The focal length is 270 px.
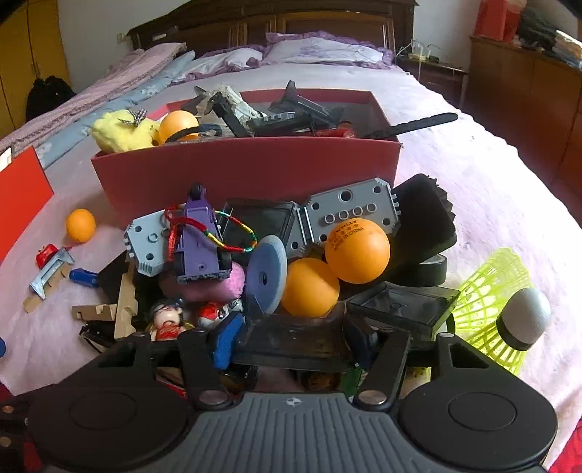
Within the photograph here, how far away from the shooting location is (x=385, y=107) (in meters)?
0.536

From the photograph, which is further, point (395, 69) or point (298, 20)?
point (298, 20)

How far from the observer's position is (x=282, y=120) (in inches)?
8.21

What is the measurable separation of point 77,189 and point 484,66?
211.8cm

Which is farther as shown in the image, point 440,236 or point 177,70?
point 177,70

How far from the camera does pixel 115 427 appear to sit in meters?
0.038

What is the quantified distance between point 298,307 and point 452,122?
1.883 feet

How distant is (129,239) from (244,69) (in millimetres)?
1333

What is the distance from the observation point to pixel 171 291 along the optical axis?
0.517 feet

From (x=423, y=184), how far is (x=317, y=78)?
2.878ft

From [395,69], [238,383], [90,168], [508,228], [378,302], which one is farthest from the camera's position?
[395,69]

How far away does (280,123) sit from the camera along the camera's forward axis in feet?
0.673

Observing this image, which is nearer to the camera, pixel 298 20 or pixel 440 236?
pixel 440 236

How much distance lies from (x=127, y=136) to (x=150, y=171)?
5.0cm

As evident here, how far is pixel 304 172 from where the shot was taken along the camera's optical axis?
0.187 m

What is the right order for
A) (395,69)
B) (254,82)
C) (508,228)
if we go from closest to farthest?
(508,228)
(254,82)
(395,69)

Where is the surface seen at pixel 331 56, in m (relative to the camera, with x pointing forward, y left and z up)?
(1.181, -0.205, 1.073)

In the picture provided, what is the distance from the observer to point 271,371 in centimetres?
15.2

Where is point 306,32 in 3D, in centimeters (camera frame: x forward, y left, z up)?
(128.5, -8.3, 139.3)

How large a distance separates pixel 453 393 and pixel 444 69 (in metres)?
1.799

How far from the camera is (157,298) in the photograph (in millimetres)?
170

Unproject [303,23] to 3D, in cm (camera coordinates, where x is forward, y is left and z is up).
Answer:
(125.1, -6.5, 146.0)

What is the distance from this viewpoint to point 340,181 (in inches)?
7.46
